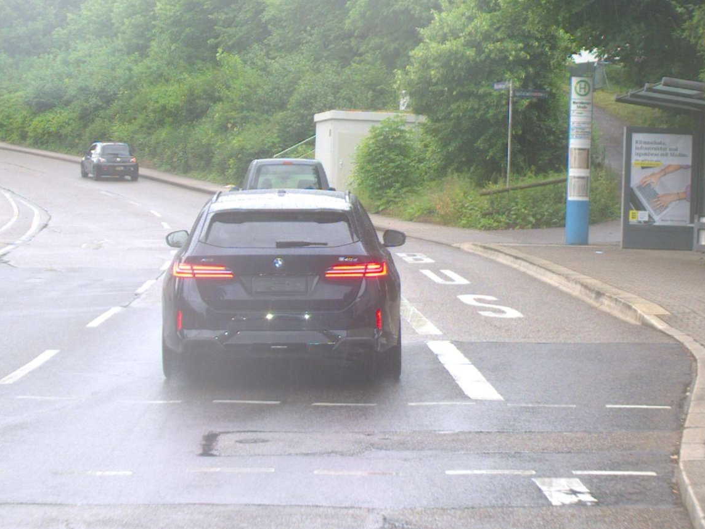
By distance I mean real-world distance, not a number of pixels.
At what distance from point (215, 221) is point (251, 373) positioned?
3.75 ft

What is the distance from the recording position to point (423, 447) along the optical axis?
1309cm

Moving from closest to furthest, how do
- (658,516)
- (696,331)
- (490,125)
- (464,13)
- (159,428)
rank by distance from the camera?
1. (658,516)
2. (159,428)
3. (696,331)
4. (490,125)
5. (464,13)

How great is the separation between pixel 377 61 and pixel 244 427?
205 feet

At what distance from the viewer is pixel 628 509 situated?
10673 millimetres

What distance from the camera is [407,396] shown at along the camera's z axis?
51.1 ft

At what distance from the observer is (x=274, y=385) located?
614 inches

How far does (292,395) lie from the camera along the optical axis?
15.5 m

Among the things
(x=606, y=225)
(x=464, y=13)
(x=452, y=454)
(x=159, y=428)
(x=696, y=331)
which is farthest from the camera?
(x=464, y=13)

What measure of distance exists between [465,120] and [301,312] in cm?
4019

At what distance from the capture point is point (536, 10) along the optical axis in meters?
45.8

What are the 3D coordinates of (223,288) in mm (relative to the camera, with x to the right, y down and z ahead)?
(-945, 175, 15472)

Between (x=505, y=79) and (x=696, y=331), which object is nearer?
(x=696, y=331)

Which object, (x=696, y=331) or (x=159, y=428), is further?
(x=696, y=331)

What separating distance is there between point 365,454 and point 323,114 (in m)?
61.2

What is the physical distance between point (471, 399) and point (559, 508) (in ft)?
16.6

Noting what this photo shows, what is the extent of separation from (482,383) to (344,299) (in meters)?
2.20

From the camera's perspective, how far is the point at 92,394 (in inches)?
605

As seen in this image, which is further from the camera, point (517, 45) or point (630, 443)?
point (517, 45)

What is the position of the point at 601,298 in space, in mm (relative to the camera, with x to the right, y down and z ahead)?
(3300, 440, 28182)

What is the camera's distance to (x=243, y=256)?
15.6m

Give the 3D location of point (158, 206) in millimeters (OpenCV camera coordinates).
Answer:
(-1419, -420, 15393)

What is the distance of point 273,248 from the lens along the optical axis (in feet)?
50.9
